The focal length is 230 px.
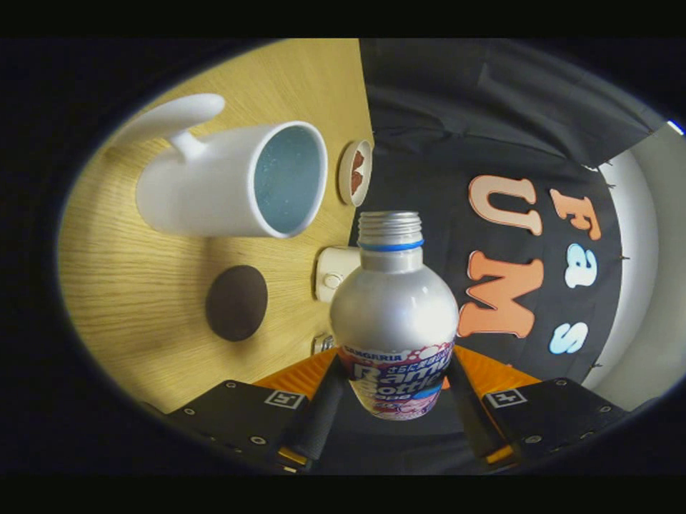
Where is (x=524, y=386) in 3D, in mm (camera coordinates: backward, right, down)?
(-60, 72, 63)

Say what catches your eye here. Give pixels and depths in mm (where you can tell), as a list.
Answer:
- white cup (219, 185): 85 mm
- wooden table (119, 300)
- dark round coaster (236, 303): 223 mm
- black cloth wall (498, 128): 630 mm
- white boxy fitting (334, 273): 416 mm
- silver aluminium bottle (394, 314): 92 mm

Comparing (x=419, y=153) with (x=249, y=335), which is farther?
(x=419, y=153)

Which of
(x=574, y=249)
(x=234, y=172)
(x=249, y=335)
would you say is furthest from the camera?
(x=574, y=249)

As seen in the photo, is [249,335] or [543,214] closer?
[249,335]

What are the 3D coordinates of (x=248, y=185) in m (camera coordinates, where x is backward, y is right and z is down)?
(-0.083, -0.038, -0.032)

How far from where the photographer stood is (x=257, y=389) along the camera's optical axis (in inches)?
3.17

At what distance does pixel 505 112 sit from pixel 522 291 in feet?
2.612

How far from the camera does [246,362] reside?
0.246 metres

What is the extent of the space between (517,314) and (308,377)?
82.6 cm

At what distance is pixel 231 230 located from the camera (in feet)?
0.336

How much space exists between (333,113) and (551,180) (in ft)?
2.831

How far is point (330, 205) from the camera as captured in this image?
47.1cm

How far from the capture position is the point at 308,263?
0.415 metres

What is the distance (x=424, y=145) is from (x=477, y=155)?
0.207 meters

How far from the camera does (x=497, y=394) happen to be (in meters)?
0.062

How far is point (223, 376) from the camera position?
7.68 inches

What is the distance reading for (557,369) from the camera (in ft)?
1.797
